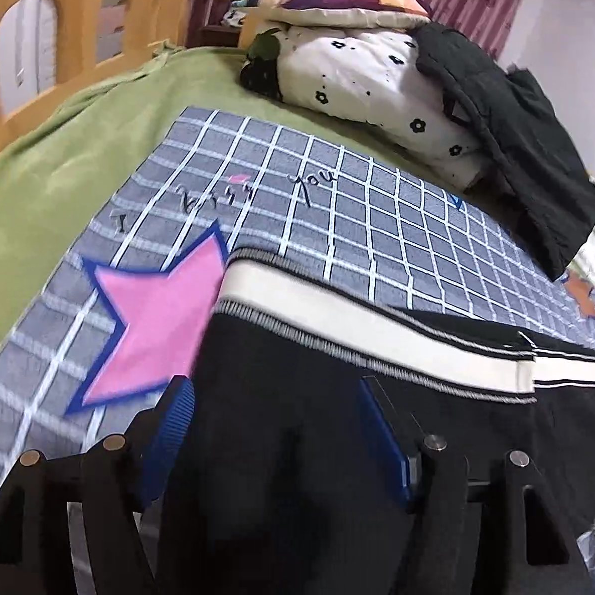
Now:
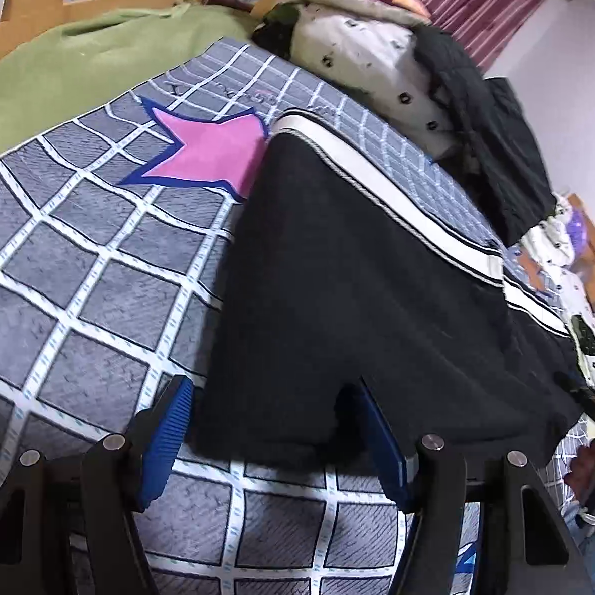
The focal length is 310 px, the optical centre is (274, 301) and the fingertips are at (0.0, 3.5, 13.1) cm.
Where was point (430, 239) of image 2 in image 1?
[436, 375]
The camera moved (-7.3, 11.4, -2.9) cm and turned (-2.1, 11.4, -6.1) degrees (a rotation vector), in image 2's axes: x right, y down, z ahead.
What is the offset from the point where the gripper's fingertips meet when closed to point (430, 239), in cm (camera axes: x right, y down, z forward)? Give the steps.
Match in image 1: (436, 375)
Lens distortion: too large to triangulate
Depth by eye ≈ 24.8 cm
Right of the camera ≈ 14.0 cm
Down from the camera ≈ -5.6 cm
Offset = (right, down, depth) − fingertips = (14.0, -5.6, 24.8) − (0.0, 3.5, 13.1) = (14.0, -9.1, 11.7) cm
Between the fingers? no
